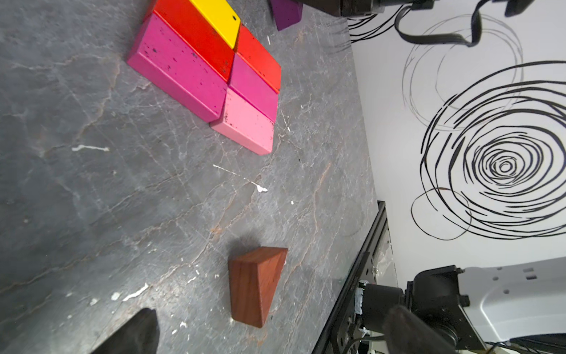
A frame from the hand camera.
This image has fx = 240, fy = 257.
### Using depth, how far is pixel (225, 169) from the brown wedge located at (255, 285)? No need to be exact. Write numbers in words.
Eight centimetres

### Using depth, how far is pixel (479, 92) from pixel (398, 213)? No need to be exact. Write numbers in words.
Twenty-nine centimetres

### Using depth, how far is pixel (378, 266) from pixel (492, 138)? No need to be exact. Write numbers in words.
Thirty-three centimetres

